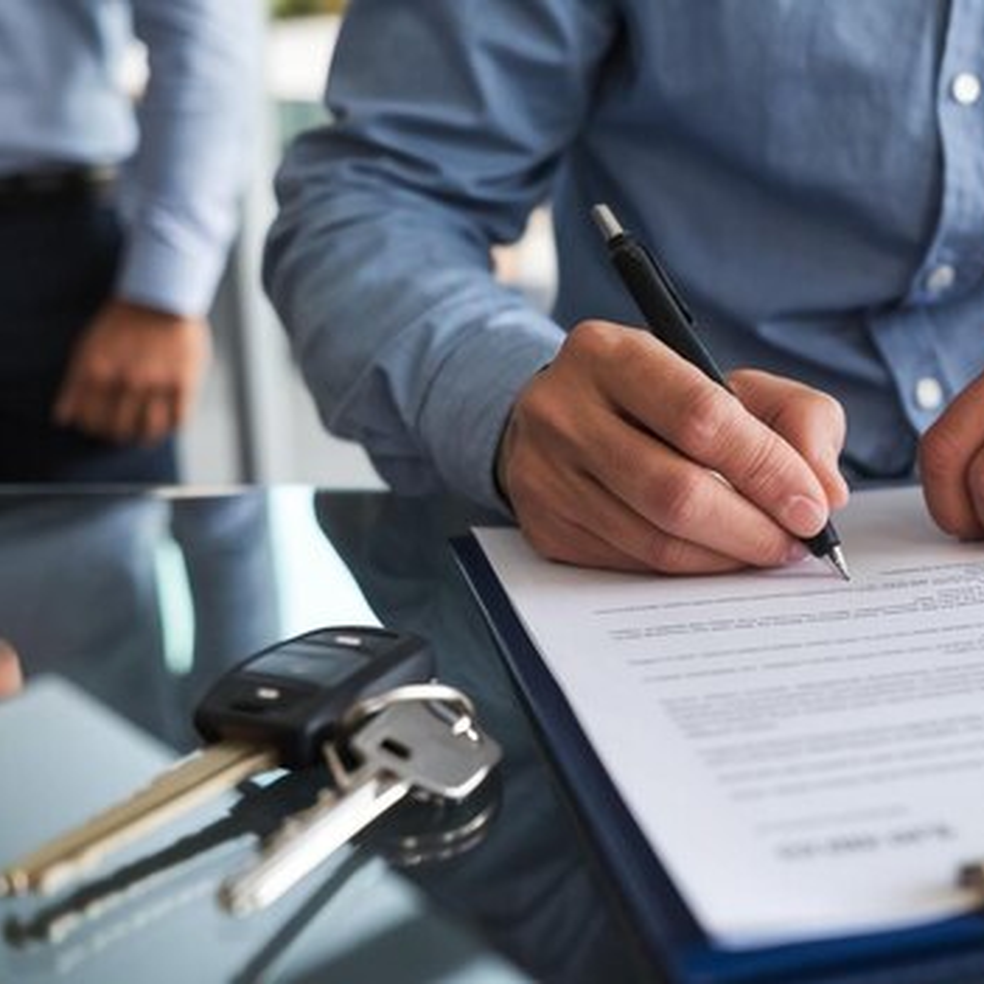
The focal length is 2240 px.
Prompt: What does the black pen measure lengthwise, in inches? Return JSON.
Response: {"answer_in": 5.4}

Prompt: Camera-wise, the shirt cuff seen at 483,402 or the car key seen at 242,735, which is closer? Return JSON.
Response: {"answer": "car key"}

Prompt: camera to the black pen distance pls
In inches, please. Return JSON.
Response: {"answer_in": 26.3}

